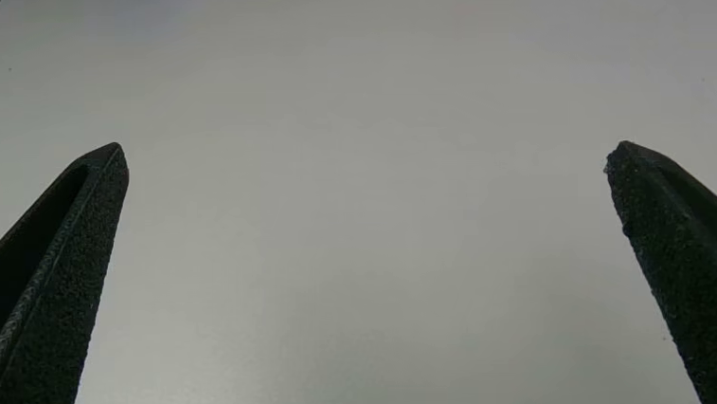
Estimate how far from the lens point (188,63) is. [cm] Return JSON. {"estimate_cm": 41.0}
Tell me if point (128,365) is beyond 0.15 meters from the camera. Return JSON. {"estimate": true}
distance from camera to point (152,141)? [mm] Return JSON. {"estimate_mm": 352}
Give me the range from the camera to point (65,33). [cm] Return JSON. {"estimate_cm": 45.7}
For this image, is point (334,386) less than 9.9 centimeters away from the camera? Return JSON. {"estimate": false}
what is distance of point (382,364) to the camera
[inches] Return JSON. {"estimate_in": 9.6}
